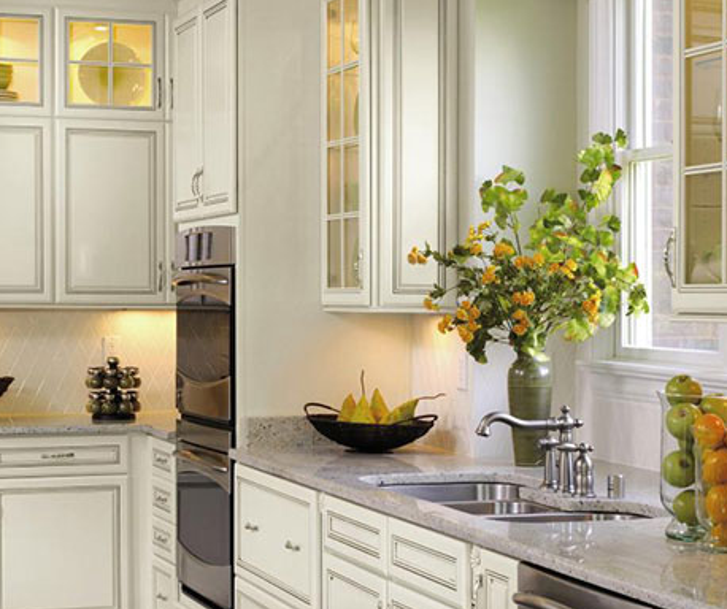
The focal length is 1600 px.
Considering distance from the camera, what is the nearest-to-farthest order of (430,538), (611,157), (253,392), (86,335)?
(430,538) < (611,157) < (253,392) < (86,335)

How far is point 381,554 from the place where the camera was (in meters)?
3.86

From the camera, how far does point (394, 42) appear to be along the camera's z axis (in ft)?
15.6

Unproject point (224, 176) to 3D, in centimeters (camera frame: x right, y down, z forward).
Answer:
(-46, -42, 532)

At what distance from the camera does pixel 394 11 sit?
477 cm

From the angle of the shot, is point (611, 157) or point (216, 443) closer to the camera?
point (611, 157)

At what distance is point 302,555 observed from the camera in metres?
4.45

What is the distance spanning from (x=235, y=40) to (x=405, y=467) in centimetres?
161

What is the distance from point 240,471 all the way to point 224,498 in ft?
0.55

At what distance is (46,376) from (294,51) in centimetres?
211

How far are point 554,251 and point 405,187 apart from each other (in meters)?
0.60

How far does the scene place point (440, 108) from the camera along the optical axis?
4.81 metres

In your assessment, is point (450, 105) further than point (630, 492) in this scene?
Yes

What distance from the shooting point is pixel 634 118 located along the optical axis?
459cm

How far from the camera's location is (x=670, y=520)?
132 inches

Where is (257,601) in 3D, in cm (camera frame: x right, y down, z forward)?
(-32, 91, 488)

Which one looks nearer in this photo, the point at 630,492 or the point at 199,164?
the point at 630,492

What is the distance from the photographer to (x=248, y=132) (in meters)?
5.23

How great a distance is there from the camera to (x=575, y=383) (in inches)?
187

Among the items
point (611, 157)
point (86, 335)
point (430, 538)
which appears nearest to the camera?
point (430, 538)

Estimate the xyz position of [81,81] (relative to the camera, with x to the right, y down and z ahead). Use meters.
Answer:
(-1.12, -0.89, 6.38)

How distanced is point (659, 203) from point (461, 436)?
97 centimetres

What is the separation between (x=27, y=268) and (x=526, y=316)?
8.72 ft
